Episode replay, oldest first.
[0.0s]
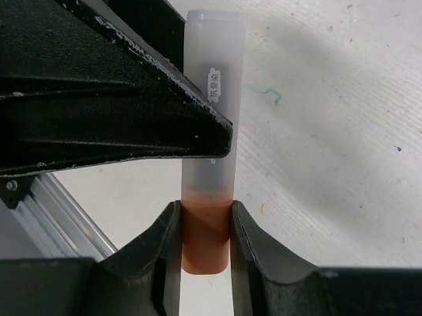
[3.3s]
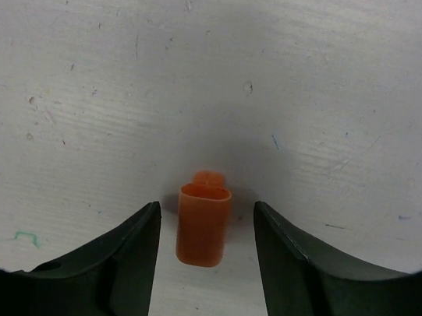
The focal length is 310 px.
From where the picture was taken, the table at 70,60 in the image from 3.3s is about 13.4 centimetres away.
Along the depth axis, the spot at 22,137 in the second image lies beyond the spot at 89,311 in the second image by 8.9 centimetres.
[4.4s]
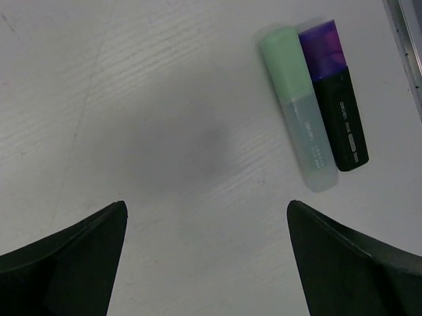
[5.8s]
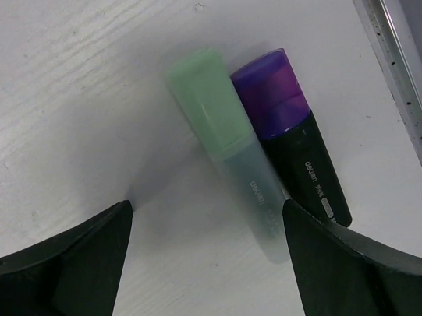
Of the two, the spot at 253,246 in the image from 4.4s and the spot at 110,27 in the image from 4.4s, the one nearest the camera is the spot at 110,27 in the image from 4.4s.
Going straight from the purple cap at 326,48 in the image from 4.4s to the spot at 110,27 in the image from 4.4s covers 13.8 centimetres.
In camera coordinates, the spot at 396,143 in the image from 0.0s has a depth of 21.2 centimetres.
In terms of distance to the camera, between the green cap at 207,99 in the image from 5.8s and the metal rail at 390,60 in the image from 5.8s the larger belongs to the metal rail.
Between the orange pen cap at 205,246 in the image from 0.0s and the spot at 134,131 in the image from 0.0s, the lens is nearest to the spot at 134,131 in the image from 0.0s.
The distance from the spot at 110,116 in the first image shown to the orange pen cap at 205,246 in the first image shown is 7.4 centimetres.
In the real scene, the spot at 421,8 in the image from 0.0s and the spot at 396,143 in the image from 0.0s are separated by 9.0 centimetres, point to point.
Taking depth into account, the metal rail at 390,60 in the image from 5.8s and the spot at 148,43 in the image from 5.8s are 13.0 centimetres apart.
